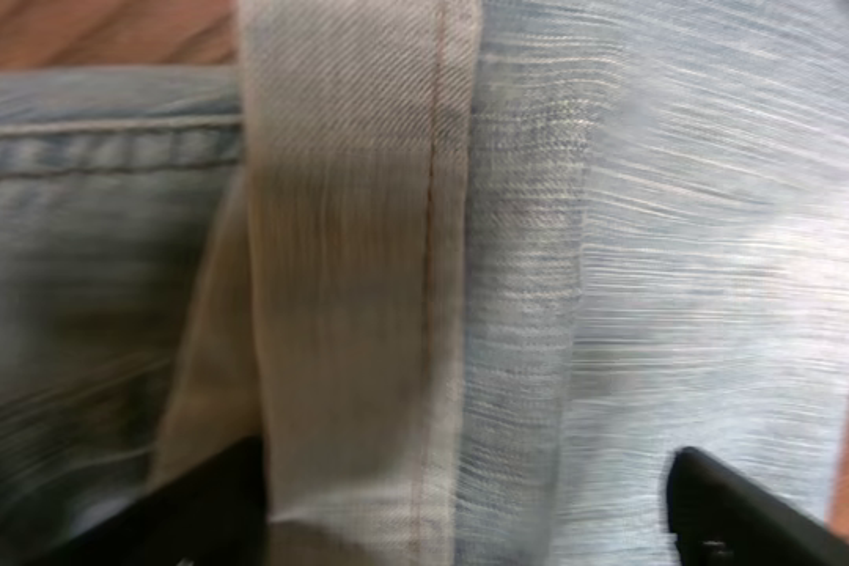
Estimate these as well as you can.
Report fingertip-to-shorts at (676,253) range.
1. 4.2 cm
2. 2.8 cm
3. 6.4 cm
Answer:
3
